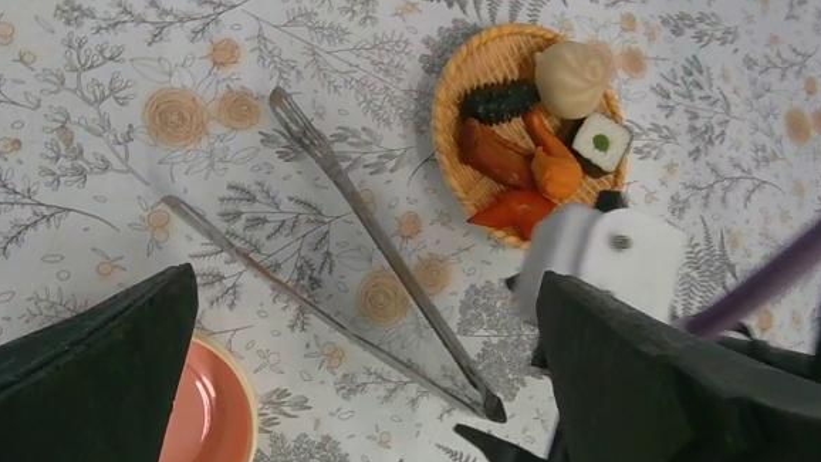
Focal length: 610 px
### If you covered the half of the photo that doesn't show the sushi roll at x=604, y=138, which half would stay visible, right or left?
right

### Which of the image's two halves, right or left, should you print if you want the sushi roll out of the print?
left

